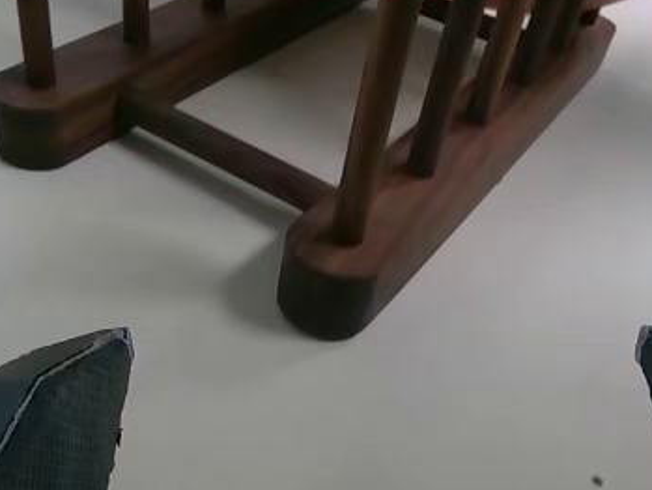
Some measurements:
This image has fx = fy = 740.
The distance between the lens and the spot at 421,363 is 16.4cm.
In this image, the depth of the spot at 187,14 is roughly 24.1cm.
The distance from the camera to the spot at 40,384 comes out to 7.3cm.
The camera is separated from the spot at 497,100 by 22.8cm.
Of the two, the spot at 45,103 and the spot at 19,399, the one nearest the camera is the spot at 19,399.
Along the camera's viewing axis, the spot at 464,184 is 19.5cm out.
